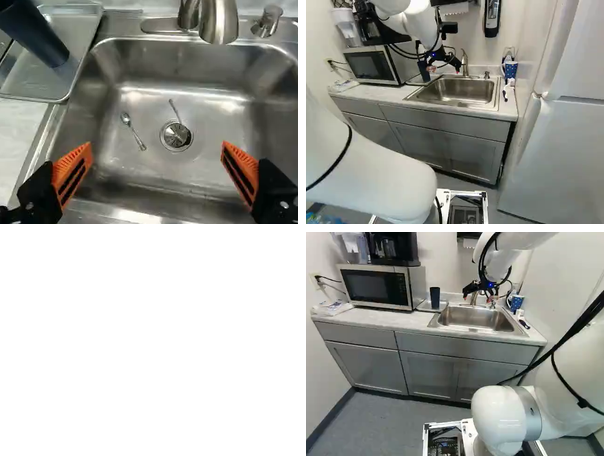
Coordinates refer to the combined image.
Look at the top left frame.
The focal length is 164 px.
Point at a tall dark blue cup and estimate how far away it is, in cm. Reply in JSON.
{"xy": [32, 29], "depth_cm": 33.7}
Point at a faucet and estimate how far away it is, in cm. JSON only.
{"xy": [218, 5], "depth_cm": 20.1}
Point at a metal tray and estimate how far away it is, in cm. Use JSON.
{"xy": [71, 25], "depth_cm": 49.4}
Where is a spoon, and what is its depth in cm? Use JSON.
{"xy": [133, 131], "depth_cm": 57.3}
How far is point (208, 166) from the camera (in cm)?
50.8
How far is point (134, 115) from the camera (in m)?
0.593
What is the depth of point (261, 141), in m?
0.463
